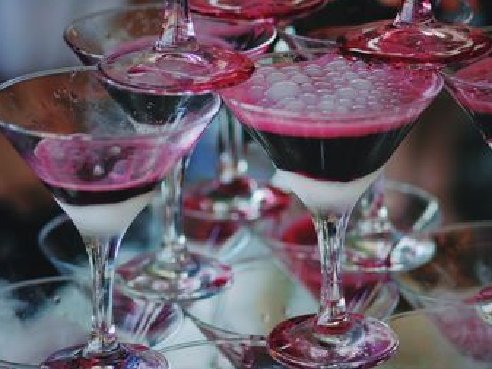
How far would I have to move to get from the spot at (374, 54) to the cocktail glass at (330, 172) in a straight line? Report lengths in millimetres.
Just about 63 mm.

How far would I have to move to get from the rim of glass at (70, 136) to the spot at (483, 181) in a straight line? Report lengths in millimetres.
Just about 459 mm.

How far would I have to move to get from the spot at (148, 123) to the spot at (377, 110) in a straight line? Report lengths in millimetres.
Just about 113 mm.

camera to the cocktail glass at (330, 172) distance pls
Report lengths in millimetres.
That's 1004 mm.

